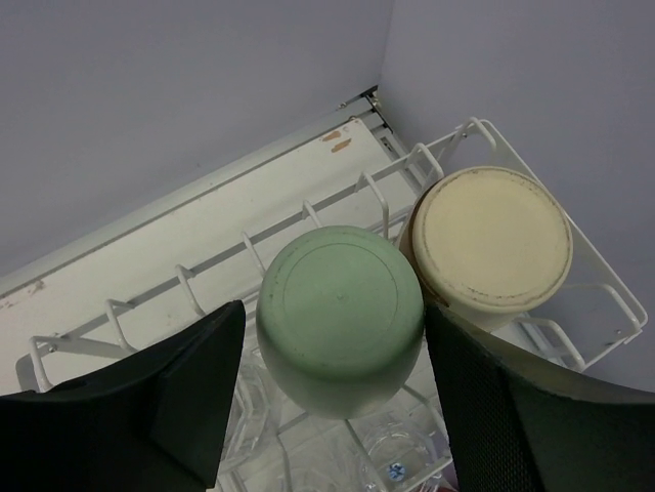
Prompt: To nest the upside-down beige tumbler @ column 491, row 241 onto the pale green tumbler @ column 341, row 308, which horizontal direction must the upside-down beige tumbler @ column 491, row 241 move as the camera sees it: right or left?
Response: Left.

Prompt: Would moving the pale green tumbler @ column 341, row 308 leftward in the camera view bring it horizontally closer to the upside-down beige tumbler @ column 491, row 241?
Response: No.

